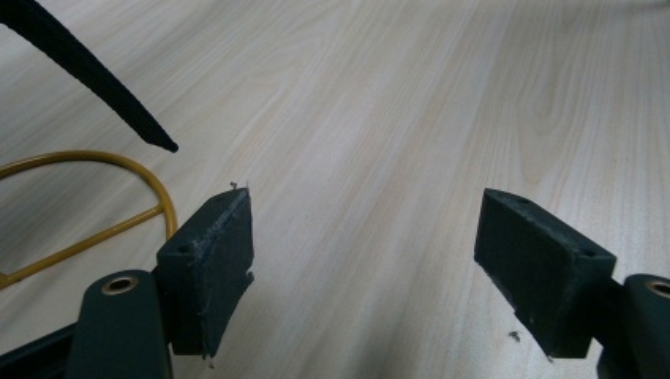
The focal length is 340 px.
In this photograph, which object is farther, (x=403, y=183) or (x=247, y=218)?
(x=403, y=183)

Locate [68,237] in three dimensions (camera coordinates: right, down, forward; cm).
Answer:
(-13.6, 2.4, 17.3)

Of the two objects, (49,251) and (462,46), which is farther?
(462,46)

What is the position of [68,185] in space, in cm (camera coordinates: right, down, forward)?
(-15.2, -0.2, 19.3)

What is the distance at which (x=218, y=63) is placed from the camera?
0.253 metres

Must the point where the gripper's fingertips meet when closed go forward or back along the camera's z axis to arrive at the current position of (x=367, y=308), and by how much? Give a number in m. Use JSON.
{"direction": "forward", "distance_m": 0.030}

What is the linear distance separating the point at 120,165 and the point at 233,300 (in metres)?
0.157

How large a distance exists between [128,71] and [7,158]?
96 mm

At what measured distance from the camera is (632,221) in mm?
158

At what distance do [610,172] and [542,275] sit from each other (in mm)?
140

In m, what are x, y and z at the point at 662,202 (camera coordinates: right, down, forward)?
(0.157, 0.006, 0.163)

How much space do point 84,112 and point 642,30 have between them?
1.289 feet

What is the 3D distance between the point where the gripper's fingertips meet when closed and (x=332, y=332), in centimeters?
5.8

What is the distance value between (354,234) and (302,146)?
65mm

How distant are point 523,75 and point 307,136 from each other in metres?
0.148

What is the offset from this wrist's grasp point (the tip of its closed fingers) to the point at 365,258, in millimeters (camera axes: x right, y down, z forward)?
(4, 24, 43)

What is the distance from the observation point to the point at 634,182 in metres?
0.171

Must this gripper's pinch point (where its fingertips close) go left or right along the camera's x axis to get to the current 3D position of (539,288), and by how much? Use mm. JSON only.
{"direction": "right", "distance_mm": 36}

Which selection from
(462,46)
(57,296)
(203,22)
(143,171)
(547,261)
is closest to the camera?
(547,261)

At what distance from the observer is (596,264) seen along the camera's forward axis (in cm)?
6.6

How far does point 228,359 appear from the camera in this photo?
136mm

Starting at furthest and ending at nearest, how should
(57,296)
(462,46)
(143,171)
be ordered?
(462,46)
(143,171)
(57,296)

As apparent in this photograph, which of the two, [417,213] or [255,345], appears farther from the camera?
[417,213]

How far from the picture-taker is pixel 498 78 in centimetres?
22.2

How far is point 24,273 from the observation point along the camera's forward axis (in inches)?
6.35

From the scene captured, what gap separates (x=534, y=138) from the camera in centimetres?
19.1

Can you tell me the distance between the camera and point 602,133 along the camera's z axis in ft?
0.624
